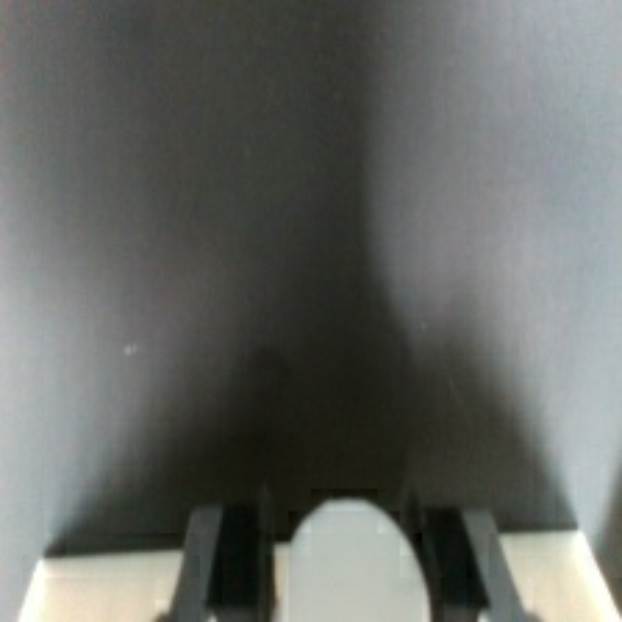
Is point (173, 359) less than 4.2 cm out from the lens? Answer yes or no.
No.
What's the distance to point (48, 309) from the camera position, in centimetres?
7.8 cm.
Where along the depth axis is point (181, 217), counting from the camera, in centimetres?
7.6 cm.
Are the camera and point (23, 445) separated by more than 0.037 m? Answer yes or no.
Yes.
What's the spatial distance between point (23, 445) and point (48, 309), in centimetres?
1.9 cm.
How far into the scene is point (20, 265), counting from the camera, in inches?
3.0 in.
